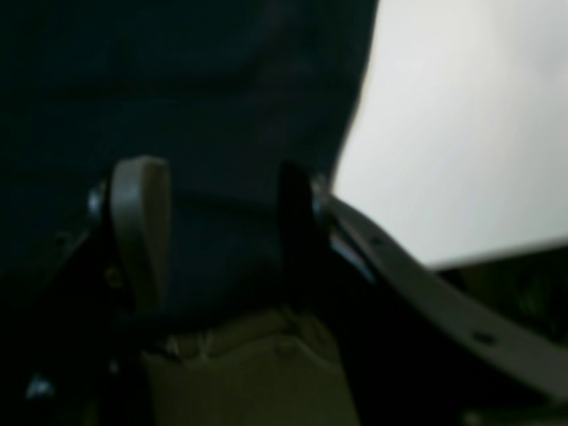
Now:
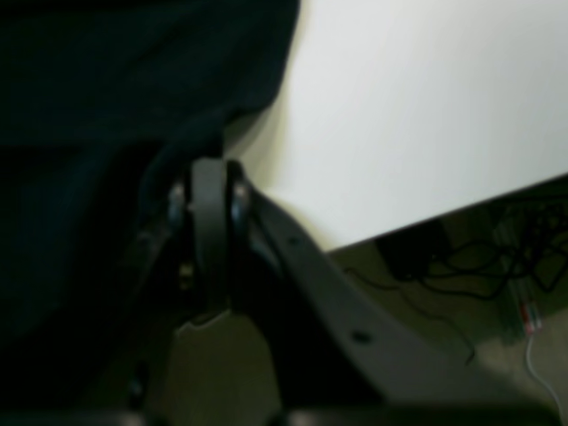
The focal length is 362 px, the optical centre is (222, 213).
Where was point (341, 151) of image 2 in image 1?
[384, 191]
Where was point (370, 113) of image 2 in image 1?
[408, 164]
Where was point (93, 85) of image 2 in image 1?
[203, 125]
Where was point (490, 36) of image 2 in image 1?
[507, 113]
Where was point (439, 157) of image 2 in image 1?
[462, 203]
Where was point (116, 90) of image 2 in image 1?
[220, 130]
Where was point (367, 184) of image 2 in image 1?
[403, 218]
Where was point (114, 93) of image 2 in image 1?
[218, 132]
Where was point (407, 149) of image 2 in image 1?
[437, 195]
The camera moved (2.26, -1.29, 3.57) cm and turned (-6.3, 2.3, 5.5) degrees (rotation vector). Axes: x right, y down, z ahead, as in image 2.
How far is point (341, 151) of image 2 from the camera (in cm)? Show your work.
Same point in image 1: (384, 191)
Lens distortion: small
Corrected for the turn = (384, 191) rotated by (6.3, -2.3, -5.5) degrees = (364, 137)
Shift in x = 364 - 341 = 23 px
Pixels from centre = 364 - 222 = 142 px
Depth = (focal length * move right - pixels from centre * move ahead) / shift = (362 * 2.26 - 142 * 3.57) / 23 = (818.12 - 506.94) / 23 = 311.18 / 23 = 13.5 cm
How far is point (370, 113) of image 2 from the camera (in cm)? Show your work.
Same point in image 1: (408, 164)
Lens distortion: small
Corrected for the turn = (408, 164) rotated by (6.3, -2.3, -5.5) degrees = (387, 107)
Shift in x = 387 - 370 = 17 px
Pixels from centre = 387 - 222 = 165 px
Depth = (focal length * move right - pixels from centre * move ahead) / shift = (362 * 2.26 - 165 * 3.57) / 17 = (818.12 - 589.05) / 17 = 229.07 / 17 = 13.5 cm
